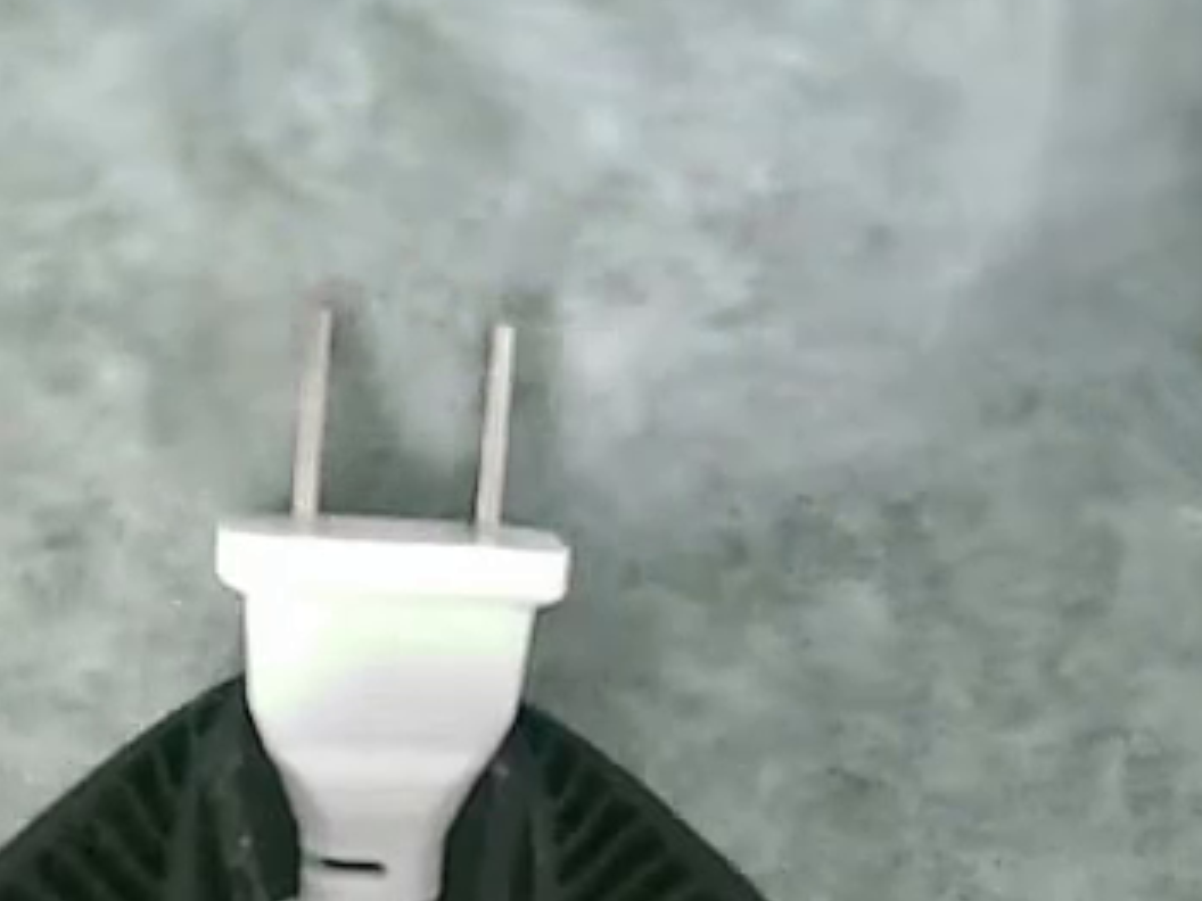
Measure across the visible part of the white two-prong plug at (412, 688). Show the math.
Actual size ≈ 2.0 cm
Edges: (244, 634), (514, 721)
Size in pixels = √((514 - 244)² + (721 - 634)²) = 284 px
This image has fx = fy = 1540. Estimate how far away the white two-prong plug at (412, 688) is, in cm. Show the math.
Depth = focal length × actual size / size in pixels = 1540 × 2.0 / 284 = 10.8 cm
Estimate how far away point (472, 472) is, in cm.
11.5
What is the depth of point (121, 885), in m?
0.101
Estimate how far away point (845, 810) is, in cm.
12.6
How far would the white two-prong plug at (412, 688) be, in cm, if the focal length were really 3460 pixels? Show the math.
Depth = focal length × actual size / size in pixels = 3460 × 2.0 / 284 = 24.4 cm
